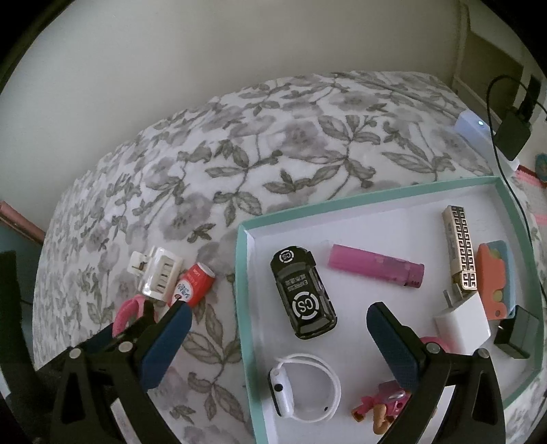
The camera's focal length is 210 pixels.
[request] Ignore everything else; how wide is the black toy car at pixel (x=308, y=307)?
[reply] 3.0 centimetres.
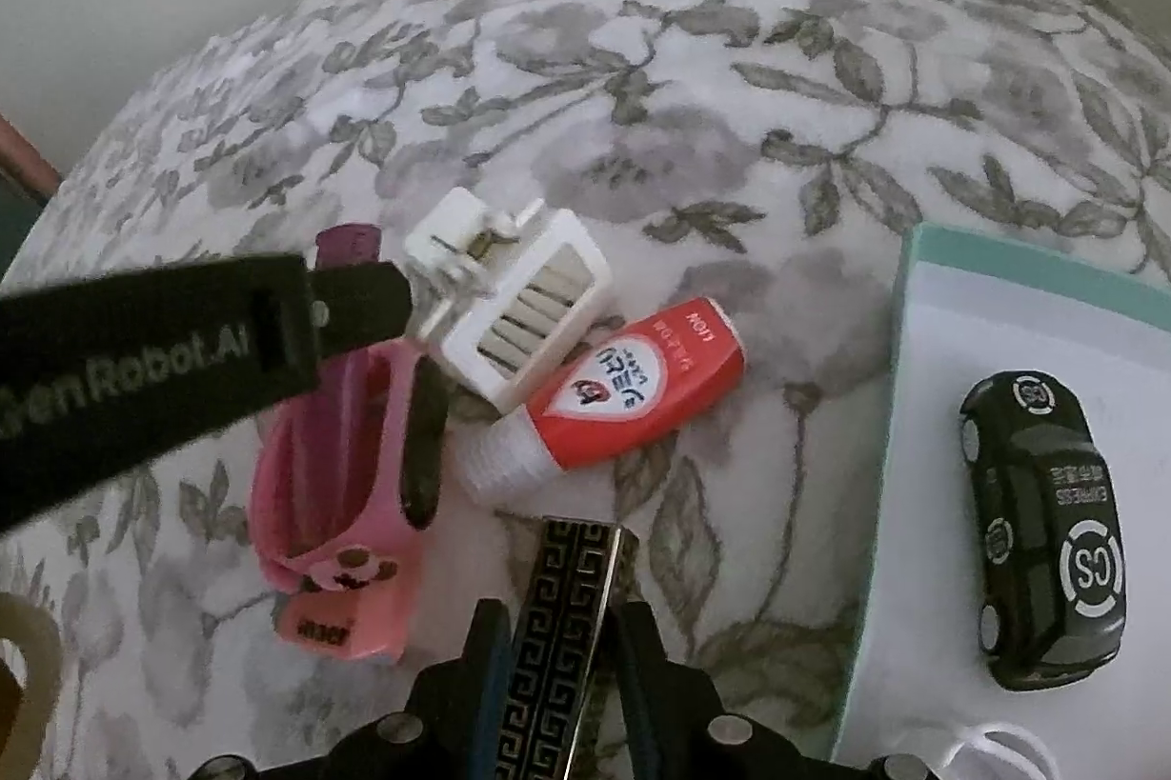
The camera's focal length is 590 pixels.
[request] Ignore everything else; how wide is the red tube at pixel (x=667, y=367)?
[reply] 2.5 centimetres.
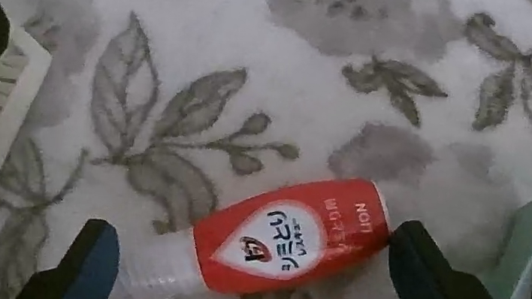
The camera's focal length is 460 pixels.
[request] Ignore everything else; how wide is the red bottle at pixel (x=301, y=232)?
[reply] 2.5 centimetres.
